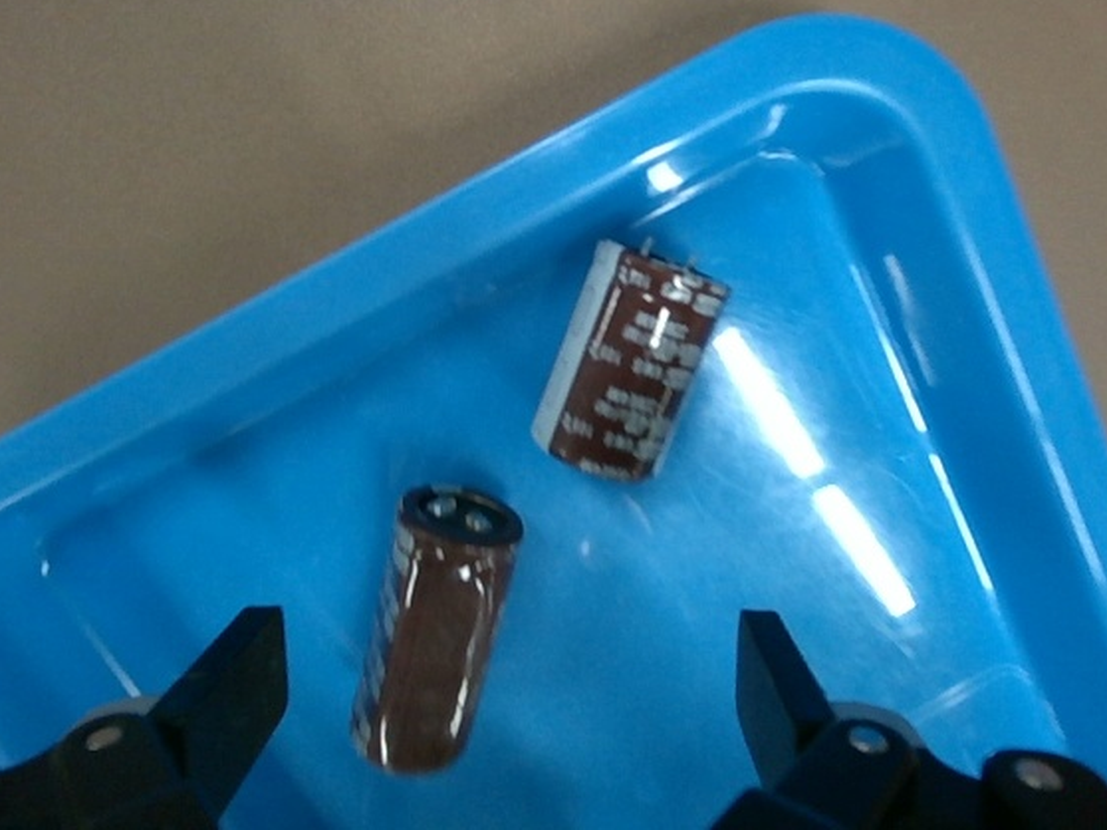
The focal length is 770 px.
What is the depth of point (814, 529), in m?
0.19
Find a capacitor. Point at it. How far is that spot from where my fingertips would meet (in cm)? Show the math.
Where the fingertips would meet: at (511, 653), depth ≈ 16.4 cm
Capacitor: at (437, 624), depth ≈ 16.5 cm
Ahead = object depth - fingertip depth = 16.5 - 16.4 = 0.1 cm
Right of the fingertips ≈ -1.6 cm
Down from the fingertips ≈ -0.6 cm
Total distance = √(ahead² + right² + down²) = √(0.1² + (-1.6)² + (-0.6)²) = 1.7 cm
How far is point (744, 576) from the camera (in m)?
0.20
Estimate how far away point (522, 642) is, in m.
0.20
